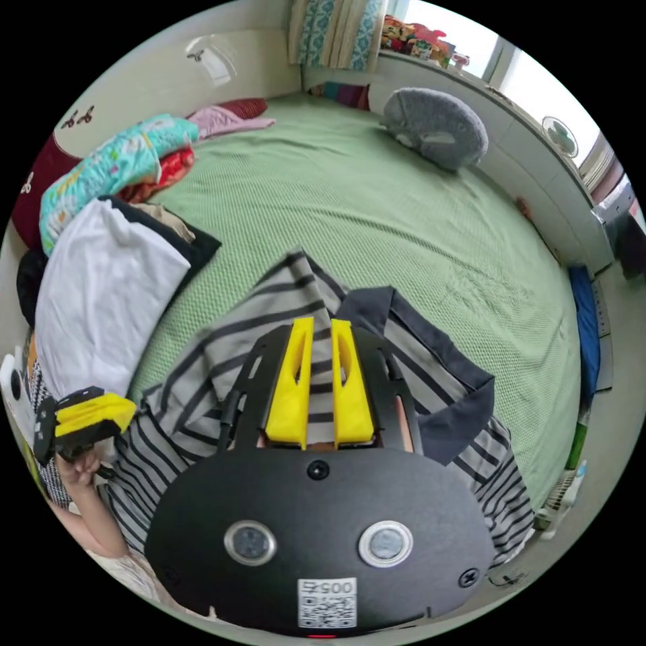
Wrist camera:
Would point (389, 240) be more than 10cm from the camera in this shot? Yes
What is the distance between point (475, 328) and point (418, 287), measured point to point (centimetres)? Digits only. 13.2
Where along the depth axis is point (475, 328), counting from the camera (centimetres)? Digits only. 27.1
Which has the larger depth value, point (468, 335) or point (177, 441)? point (468, 335)
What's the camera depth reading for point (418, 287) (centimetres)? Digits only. 28.2
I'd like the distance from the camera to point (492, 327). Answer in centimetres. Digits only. 28.0
